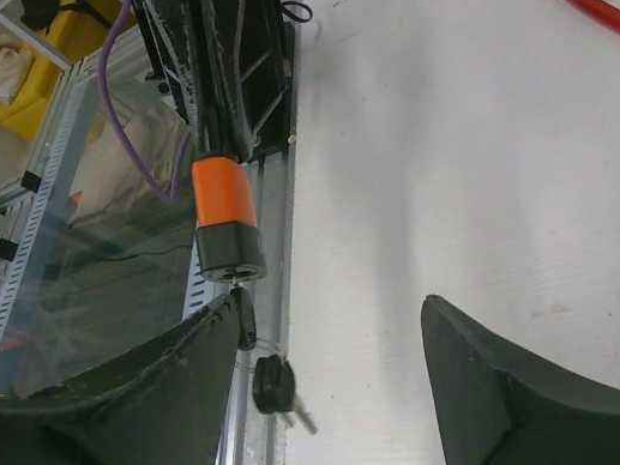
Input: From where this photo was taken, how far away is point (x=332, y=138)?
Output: 45.6cm.
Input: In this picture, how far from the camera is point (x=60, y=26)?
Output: 254.3cm.
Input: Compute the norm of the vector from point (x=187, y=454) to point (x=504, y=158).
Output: 32.2cm.
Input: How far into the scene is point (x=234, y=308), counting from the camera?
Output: 13.6cm.
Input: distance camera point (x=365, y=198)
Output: 40.2cm.
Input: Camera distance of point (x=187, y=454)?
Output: 9.3cm.
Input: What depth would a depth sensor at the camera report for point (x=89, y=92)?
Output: 86.8cm.
